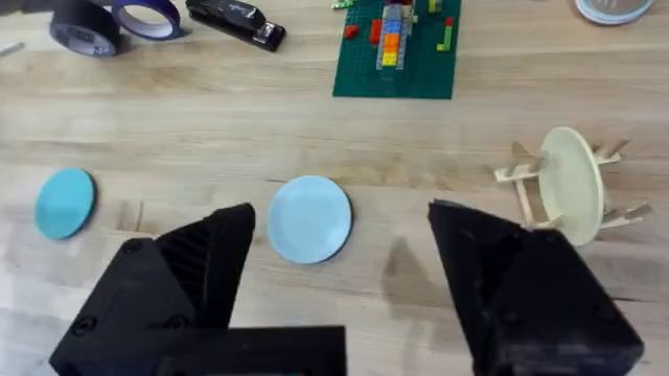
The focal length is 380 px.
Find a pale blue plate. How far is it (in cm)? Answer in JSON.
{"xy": [309, 217], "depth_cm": 49.2}
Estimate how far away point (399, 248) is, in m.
0.46
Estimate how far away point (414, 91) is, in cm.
50.4
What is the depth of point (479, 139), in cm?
46.6
